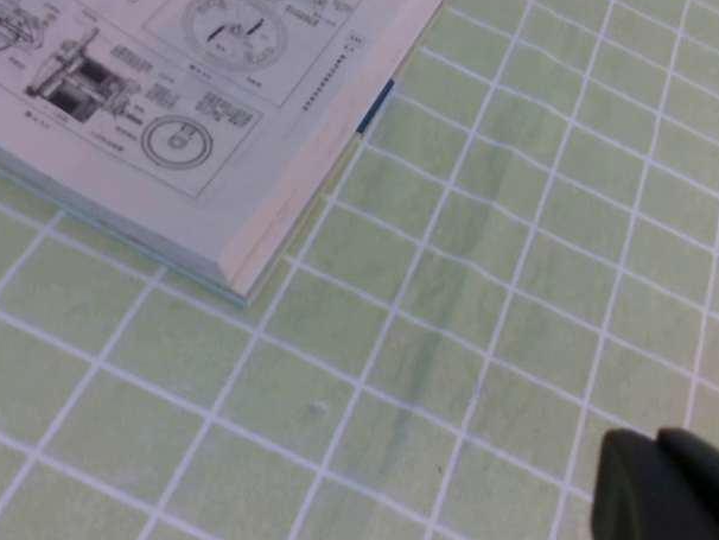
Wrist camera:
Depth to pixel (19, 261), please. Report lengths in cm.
Its depth is about 29.0 centimeters.

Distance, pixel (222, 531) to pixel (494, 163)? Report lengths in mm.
Straight line: 224 millimeters.

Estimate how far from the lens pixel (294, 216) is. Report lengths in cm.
Its depth is about 32.6 centimeters.

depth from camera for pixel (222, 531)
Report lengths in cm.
It's 26.2 centimeters away.

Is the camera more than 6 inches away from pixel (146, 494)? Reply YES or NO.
YES

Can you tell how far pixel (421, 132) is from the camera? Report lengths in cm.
Looks like 37.4 centimeters.

